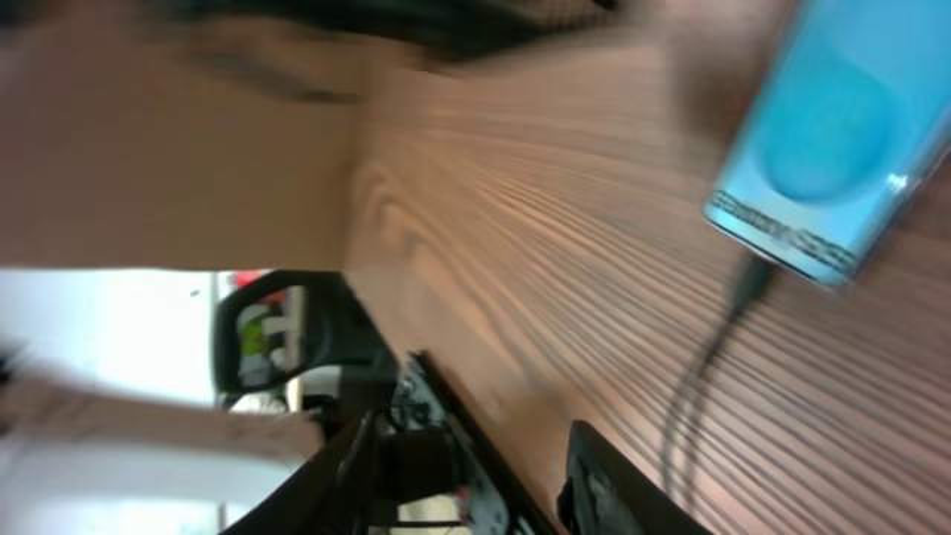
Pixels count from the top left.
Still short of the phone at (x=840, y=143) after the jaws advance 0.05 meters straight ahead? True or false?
true
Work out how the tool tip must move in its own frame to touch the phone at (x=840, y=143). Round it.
It's 14 centimeters right, 4 centimeters up and 12 centimeters forward in the gripper's frame.
